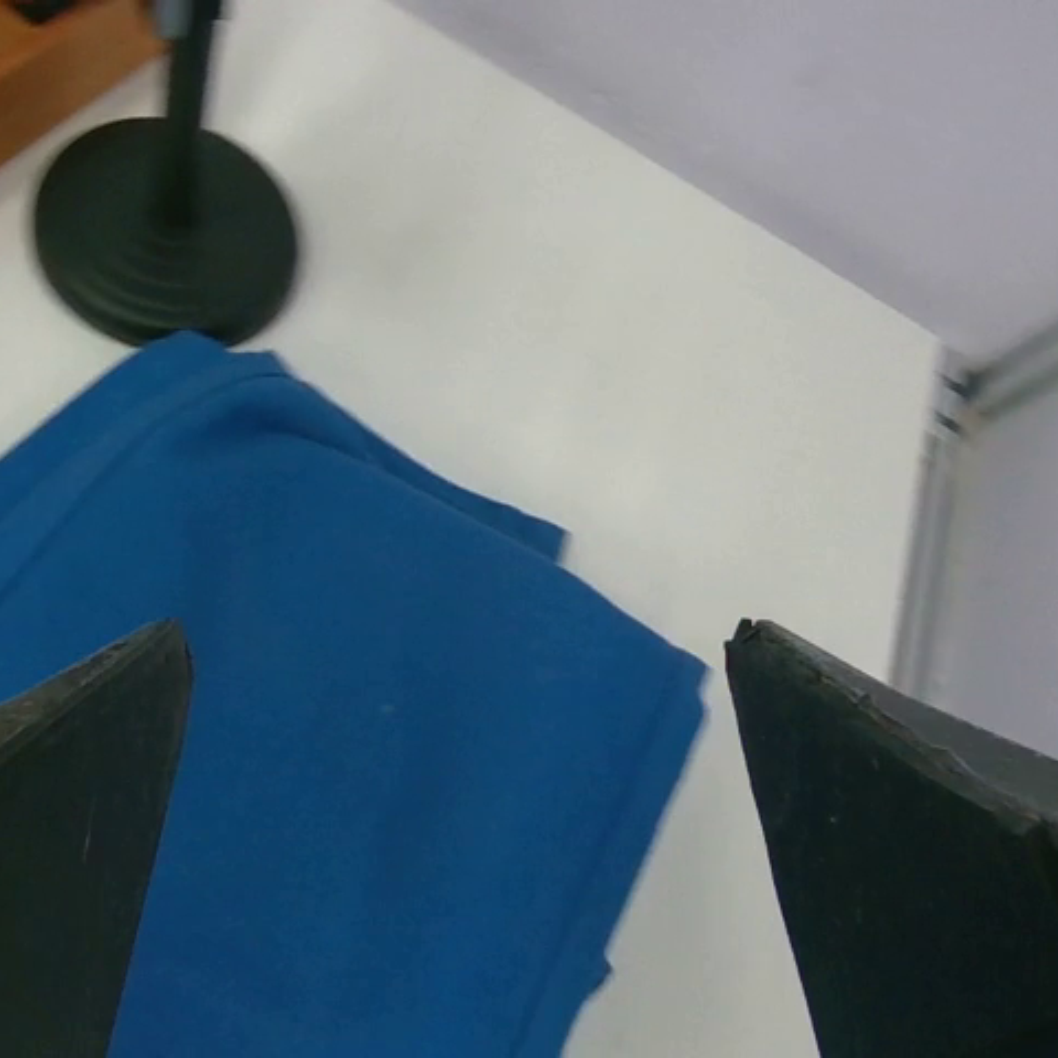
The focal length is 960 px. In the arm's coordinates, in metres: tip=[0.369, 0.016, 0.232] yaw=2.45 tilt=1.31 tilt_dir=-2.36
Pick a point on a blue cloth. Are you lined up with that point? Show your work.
Blue cloth: pixel (267, 728)
Spot straight below the gripper: (267, 795)
Error right in the image ≈ -0.002 m
Error up in the image ≈ 0.022 m
Image right, in the arm's axes = (cos(yaw), sin(yaw)) = (cos(2.45), sin(2.45)) = (-0.770, 0.638)
Image up, in the arm's axes = (-sin(yaw), cos(yaw)) = (-0.638, -0.770)
Move = error right × image right + error up × image up = -0.002 × (-0.770, 0.638) + 0.022 × (-0.638, -0.770) = (-0.012, -0.018) m
Target = tip + move = (0.369, 0.016) + (-0.012, -0.018) = (0.357, -0.002) m
Distance to move = √((-0.012)² + (-0.018)²) = 0.022 m
Lined up (within 0.02 m)? 0.022 ≥ 0.02, so no
